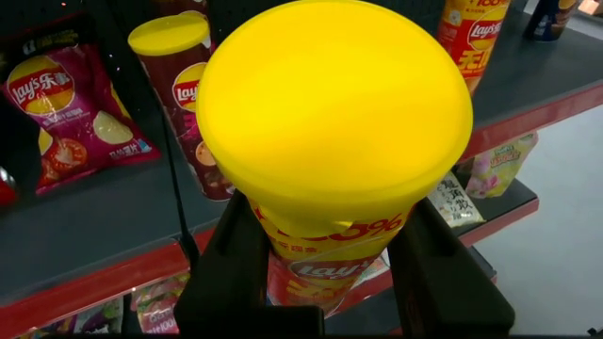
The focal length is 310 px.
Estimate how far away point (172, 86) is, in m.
0.27
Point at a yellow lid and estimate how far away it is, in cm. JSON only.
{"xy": [172, 33], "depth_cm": 26.2}
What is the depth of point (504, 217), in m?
0.85
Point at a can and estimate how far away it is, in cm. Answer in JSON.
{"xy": [469, 26], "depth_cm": 35.0}
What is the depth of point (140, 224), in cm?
37.0
